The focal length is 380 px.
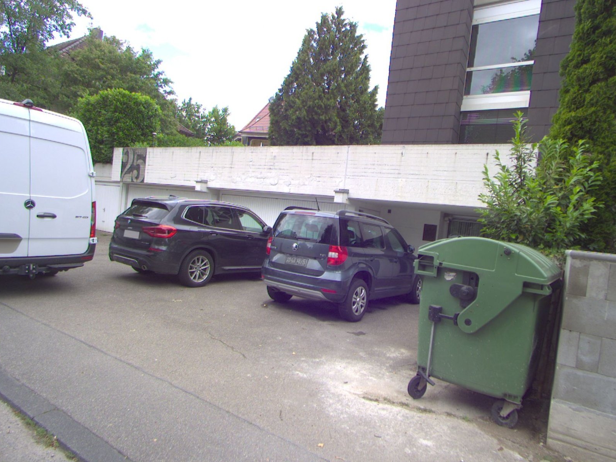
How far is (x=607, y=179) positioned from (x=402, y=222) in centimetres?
738

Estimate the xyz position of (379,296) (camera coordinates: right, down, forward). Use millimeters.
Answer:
(1242, 1105, 6548)

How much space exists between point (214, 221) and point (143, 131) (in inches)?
480

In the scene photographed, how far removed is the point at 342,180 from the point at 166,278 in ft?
15.9

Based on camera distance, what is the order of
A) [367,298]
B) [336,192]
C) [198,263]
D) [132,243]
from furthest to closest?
[336,192] > [198,263] > [132,243] > [367,298]

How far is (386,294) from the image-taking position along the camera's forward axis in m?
6.65

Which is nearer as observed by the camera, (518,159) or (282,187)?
(518,159)

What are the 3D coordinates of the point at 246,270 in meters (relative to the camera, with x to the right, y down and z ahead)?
(-1.35, 0.85, 8.50)

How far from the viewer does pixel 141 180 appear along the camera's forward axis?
15.0 metres

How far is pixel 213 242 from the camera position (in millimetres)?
7573

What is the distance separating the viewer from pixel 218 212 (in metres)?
9.54

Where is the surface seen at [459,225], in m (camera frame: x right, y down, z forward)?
(4.53, -0.17, 11.09)

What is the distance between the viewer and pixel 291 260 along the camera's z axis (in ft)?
19.9

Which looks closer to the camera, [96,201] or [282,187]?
[96,201]

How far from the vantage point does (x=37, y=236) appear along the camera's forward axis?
5.64 m

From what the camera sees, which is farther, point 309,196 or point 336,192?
point 309,196

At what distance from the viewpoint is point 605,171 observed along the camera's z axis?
4.22 metres

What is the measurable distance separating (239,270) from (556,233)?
604 centimetres

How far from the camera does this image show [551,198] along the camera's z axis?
4.13 meters

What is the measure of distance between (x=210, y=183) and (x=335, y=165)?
481cm

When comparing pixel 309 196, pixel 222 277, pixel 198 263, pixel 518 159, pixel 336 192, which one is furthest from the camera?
pixel 309 196

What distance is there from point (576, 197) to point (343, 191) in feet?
20.3

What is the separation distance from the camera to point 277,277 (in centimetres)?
599
